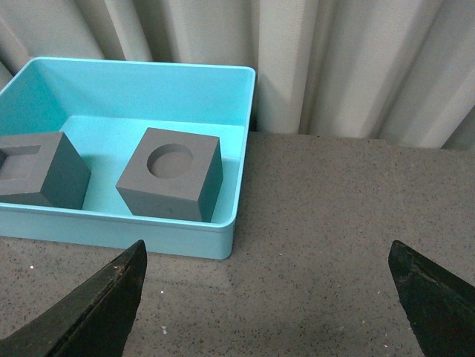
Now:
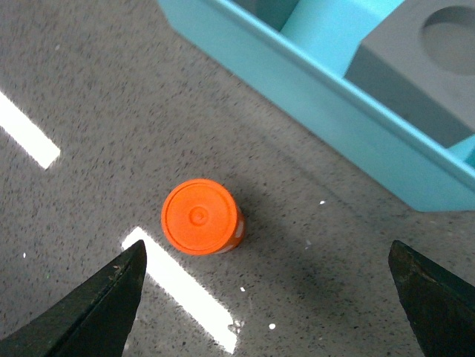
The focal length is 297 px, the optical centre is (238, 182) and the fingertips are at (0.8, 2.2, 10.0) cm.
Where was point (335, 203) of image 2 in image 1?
[170, 287]
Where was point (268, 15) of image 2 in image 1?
[64, 204]
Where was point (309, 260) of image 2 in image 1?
[170, 341]
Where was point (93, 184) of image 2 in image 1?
out of view
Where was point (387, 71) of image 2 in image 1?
[140, 194]
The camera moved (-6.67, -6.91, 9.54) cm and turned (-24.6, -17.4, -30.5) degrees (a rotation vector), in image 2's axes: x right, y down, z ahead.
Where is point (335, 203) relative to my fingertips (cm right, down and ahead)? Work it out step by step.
Same point in image 1: (170, 287)
Lens distortion: small
With the camera's turn undone = (170, 287) rotated by (24.6, 17.4, 30.5) degrees = (251, 137)
Shift in x = 251 - 335 = -84 px
Pixels from centre = 251 - 238 = 13 px
Depth = (focal length · move right - pixels from centre · move ahead) / shift = (297 · (-6.67) - 13 · 9.54) / (-84) = (-1980.99 - 124.02) / (-84) = -2105.01 / (-84) = 25.1 cm
Right of the camera = (x - centre x) · depth / focal length = (335 - 238) · 25.1 / 297 = 8.2 cm
Down from the camera = (y - centre y) · depth / focal length = (203 - 182) · 25.1 / 297 = 1.8 cm
From the fingertips = (right, down, depth) - fingertips = (8.2, 1.8, 25.1) - (0.8, 2.2, 10.0) = (7.4, -0.4, 15.1) cm
Between the fingers? no
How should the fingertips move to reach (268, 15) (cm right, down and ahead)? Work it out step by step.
Same point in image 1: (64, 204)
Lens distortion: small
With the camera's turn undone = (64, 204) rotated by (24.6, 17.4, 30.5) degrees = (200, 11)
Shift in x = 200 - 268 = -68 px
Pixels from centre = 200 - 238 = -38 px
Depth = (focal length · move right - pixels from centre · move ahead) / shift = (297 · (-6.67) - (-38) · 9.54) / (-68) = (-1980.99 - (-362.52)) / (-68) = -1618.47 / (-68) = 23.8 cm
Right of the camera = (x - centre x) · depth / focal length = (268 - 238) · 23.8 / 297 = 2.4 cm
Down from the camera = (y - centre y) · depth / focal length = (15 - 182) · 23.8 / 297 = -13.4 cm
From the fingertips = (right, down, depth) - fingertips = (2.4, -13.4, 23.8) - (0.8, 2.2, 10.0) = (1.6, -15.6, 13.8) cm
Between the fingers? no
